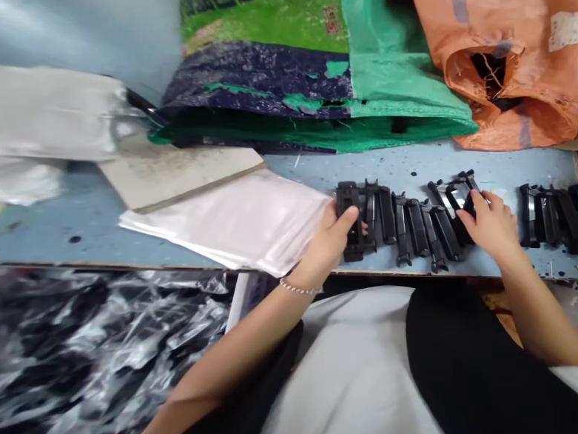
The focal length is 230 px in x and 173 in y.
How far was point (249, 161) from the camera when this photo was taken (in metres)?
0.457

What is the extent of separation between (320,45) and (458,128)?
317mm

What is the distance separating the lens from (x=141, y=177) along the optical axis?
48.9 centimetres

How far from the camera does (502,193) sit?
0.343 m

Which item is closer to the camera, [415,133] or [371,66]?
[371,66]

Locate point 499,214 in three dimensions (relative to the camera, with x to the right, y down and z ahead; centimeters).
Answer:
(31.5, 0.3, 28.0)

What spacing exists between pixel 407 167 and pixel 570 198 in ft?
1.101

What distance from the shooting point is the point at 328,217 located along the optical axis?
36.6cm

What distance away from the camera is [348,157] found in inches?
17.49

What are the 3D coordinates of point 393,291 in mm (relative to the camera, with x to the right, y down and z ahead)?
(182, 190, 426)

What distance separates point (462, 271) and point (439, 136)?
357 millimetres

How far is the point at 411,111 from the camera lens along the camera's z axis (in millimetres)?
325

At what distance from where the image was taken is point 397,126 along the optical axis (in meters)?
0.421

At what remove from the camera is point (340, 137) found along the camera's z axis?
0.445 m

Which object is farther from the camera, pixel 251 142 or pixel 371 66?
pixel 251 142

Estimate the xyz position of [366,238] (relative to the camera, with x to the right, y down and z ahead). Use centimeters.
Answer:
(11.7, 5.1, 38.8)

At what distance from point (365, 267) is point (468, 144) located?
1.247ft

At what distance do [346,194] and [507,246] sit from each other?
26.6cm

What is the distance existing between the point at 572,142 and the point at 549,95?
0.494 feet

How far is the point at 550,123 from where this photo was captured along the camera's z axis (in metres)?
0.325
